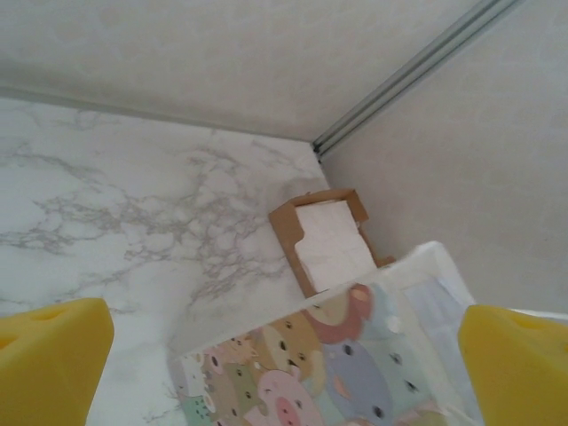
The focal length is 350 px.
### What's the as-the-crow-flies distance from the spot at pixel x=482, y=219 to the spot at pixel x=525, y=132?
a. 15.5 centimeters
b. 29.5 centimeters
a. 15.5 centimeters

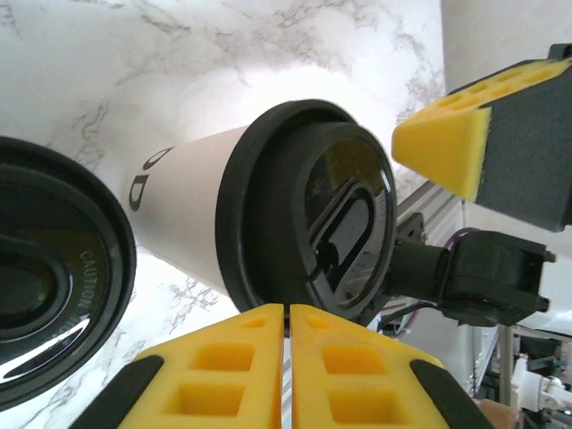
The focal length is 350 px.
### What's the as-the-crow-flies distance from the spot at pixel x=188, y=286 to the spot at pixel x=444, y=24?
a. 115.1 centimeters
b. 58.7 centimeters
b. 58.7 centimeters

